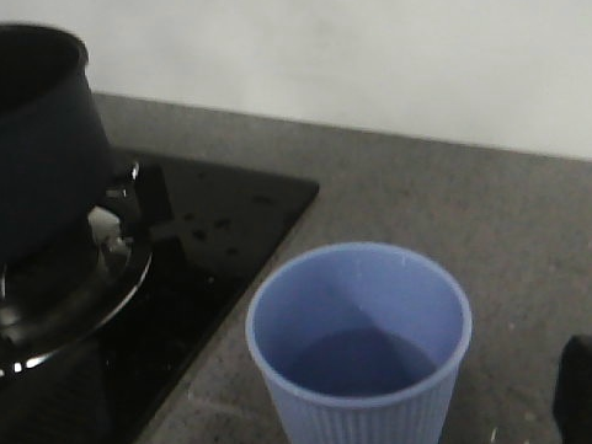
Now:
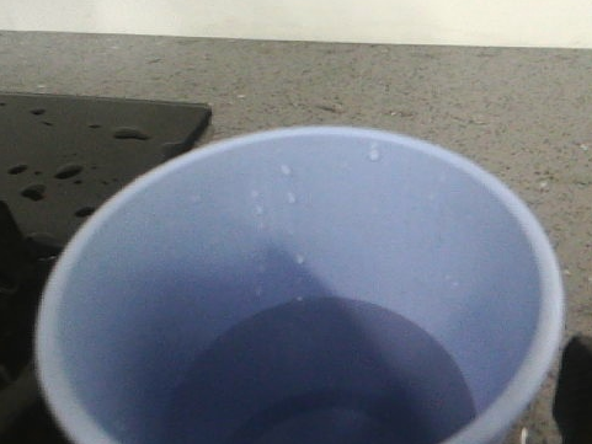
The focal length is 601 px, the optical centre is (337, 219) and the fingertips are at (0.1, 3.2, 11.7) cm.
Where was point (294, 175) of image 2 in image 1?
[360, 272]
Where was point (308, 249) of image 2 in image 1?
[365, 303]
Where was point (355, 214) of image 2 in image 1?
[391, 292]
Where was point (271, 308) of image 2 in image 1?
[345, 329]
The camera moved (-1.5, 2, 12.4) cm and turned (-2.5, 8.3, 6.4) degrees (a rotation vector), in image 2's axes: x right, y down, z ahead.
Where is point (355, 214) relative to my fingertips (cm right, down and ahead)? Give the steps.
Match in image 1: (391, 292)
Lens distortion: small
Corrected for the turn = (391, 292) rotated by (2.5, -8.3, -6.4) degrees = (310, 264)
Parallax in y = 264 - 214 = 50 px
Pixels from centre = 264 - 219 = 45 px
Depth = (focal length · move down - pixels from centre · move ahead) / parallax = (601 · 2 - 45 · 12.4) / 50 = (1202 - 558) / 50 = 644 / 50 = 12.9 cm
Right of the camera = (x - centre x) · depth / focal length = (355 - 337) · 12.9 / 601 = 0.4 cm
Down from the camera = (y - centre y) · depth / focal length = (214 - 219) · 12.9 / 601 = -0.1 cm
From the fingertips = (right, down, depth) - fingertips = (0.4, -0.1, 12.9) - (0.1, 3.2, 11.7) = (0.3, -3.3, 1.2) cm
Between the fingers? no
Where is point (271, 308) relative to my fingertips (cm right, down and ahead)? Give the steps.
Match in image 1: (345, 329)
Lens distortion: small
Corrected for the turn = (345, 329) rotated by (2.5, -8.3, -6.4) degrees = (269, 306)
Parallax in x = 269 - 271 = -2 px, too small to triangulate
Estimated depth ≈ 14.8 cm
Right of the camera = (x - centre x) · depth / focal length = (271 - 337) · 14.8 / 601 = -1.6 cm
Down from the camera = (y - centre y) · depth / focal length = (308 - 219) · 14.8 / 601 = 2.2 cm
From the fingertips = (right, down, depth) - fingertips = (-1.6, 2.2, 14.8) - (0.1, 3.2, 11.7) = (-1.7, -1.0, 3.1) cm
Between the fingers? no
